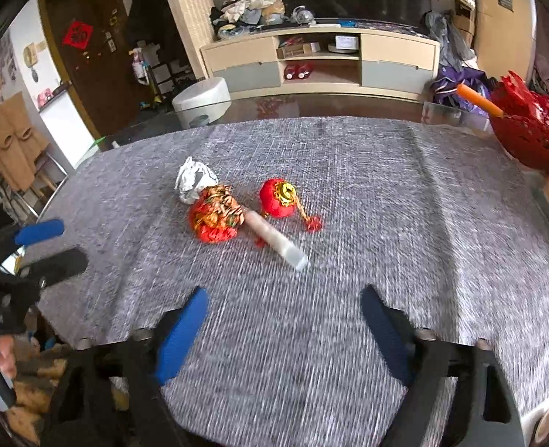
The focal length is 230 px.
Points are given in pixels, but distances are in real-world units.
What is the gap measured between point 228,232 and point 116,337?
158mm

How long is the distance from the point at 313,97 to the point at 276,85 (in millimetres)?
1111

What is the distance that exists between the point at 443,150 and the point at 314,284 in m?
0.258

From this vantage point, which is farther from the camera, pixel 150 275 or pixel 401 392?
pixel 150 275

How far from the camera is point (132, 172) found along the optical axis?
1.108ft

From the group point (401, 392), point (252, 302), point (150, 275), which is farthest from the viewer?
point (150, 275)

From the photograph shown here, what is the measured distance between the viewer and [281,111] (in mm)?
361

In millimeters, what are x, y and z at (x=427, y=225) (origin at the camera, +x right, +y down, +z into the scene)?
(143, 1, 178)

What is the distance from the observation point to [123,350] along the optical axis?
0.061 metres

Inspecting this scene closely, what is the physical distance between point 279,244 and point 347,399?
0.431 feet

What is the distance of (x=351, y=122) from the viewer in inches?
11.80

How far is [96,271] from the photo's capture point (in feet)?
0.715

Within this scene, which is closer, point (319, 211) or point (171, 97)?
point (319, 211)

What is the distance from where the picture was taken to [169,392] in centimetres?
12.8

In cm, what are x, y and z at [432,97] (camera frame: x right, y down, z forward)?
(97.9, -80.3, 100.8)

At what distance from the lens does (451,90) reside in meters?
0.848

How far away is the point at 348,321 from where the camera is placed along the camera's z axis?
14.6cm

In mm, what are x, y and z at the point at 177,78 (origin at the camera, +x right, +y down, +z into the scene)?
(-886, -1312, 1621)

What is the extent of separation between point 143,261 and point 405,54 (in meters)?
1.493

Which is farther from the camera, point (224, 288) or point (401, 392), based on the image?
point (224, 288)

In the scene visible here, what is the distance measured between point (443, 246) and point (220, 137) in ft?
1.084

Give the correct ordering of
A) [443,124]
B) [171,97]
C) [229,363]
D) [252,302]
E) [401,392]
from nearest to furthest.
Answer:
[401,392], [229,363], [252,302], [443,124], [171,97]

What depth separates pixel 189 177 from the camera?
0.765 ft
